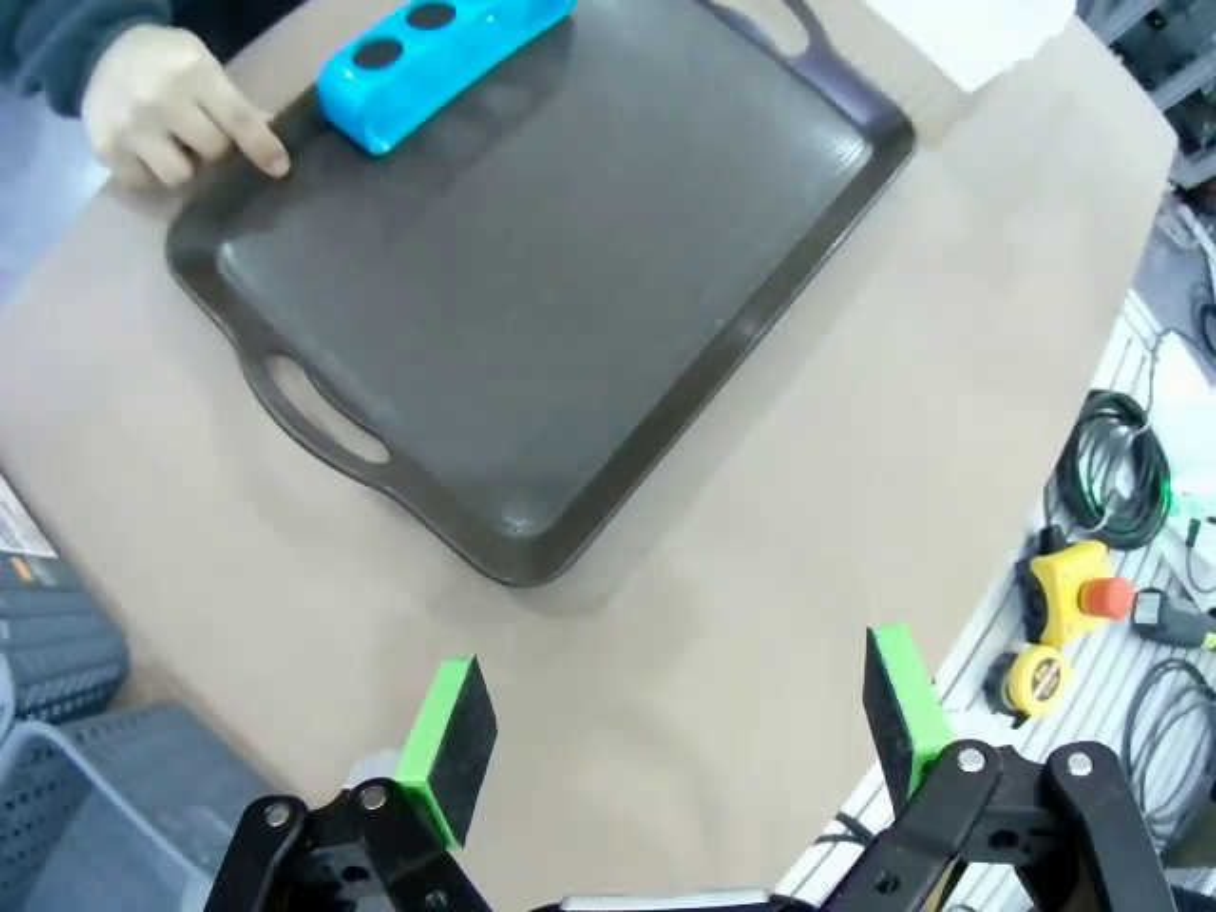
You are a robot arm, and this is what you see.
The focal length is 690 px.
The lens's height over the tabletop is thirty-six centimetres.
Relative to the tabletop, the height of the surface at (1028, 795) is twenty-eight centimetres.
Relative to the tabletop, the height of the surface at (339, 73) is six centimetres.
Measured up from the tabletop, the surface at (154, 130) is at six centimetres.
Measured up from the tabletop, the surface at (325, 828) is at twenty-five centimetres.
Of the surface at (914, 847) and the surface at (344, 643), the surface at (344, 643) is lower.
